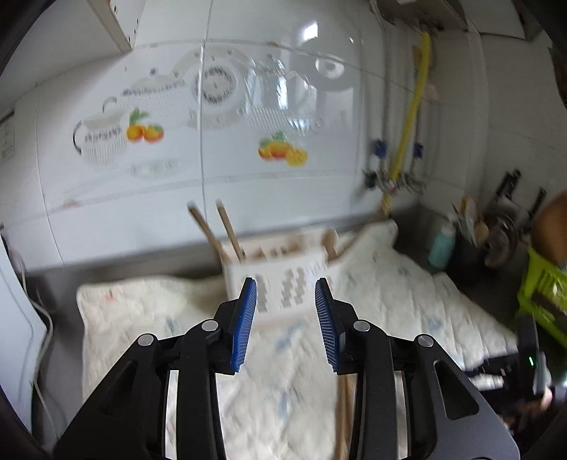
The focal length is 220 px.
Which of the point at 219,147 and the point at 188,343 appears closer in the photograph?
the point at 188,343

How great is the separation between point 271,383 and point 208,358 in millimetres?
251

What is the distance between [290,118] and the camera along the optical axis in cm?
36.1

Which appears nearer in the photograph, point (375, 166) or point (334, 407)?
point (334, 407)

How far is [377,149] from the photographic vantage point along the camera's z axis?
45.0 cm

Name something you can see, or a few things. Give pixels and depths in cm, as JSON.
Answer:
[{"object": "caddy", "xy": [284, 280], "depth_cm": 30.8}, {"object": "tiled wall", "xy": [248, 177], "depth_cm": 37.5}, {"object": "quilt", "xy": [400, 287], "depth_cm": 43.7}]

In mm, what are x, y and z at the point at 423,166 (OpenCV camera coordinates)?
(444, -202, 583)

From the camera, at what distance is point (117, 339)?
260mm

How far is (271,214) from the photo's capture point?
42.5 centimetres

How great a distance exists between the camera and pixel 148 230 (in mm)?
328

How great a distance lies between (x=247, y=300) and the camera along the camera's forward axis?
9.7 centimetres

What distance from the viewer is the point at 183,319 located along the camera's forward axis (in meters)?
0.336

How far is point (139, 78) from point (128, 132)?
0.091 metres

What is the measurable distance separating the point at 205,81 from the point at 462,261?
0.714m

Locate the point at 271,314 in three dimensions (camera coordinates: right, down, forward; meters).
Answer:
(-0.022, 0.136, 0.330)

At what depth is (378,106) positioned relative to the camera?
1.404 feet

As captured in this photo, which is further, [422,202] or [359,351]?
[422,202]

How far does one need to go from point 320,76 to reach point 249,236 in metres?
0.347
